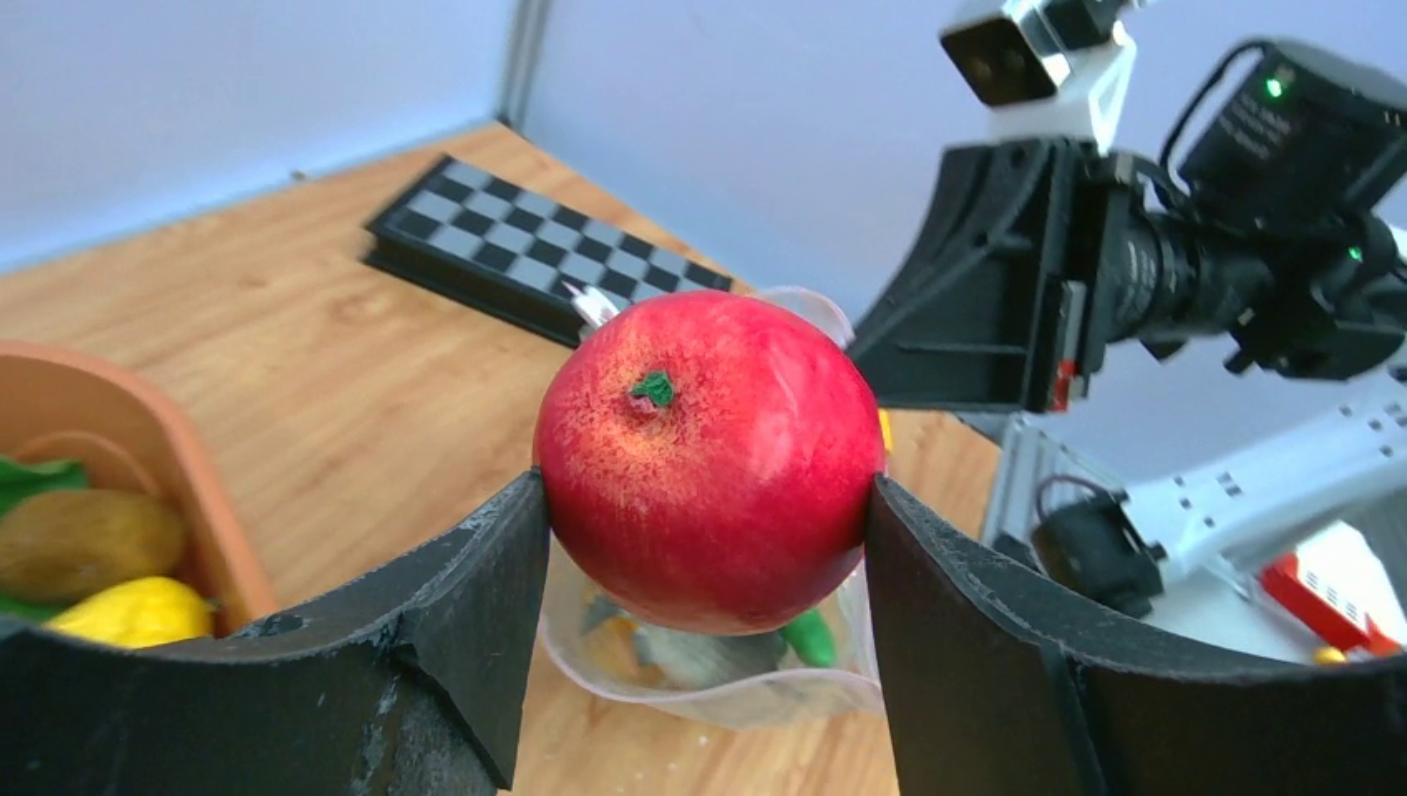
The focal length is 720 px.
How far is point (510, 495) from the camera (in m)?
0.12
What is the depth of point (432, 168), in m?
0.69
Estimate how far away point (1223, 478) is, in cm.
49.5
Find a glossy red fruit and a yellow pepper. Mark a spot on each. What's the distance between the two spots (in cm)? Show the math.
Glossy red fruit: at (710, 438), depth ≈ 12.7 cm
Yellow pepper: at (148, 612), depth ≈ 26.0 cm
Offset across the image ≈ 21.9 cm
Depth offset = 26.0 − 12.7 = 13.3 cm
Distance = √(offset across the image² + depth offset²) = √(21.9² + 13.3²) = 25.6 cm
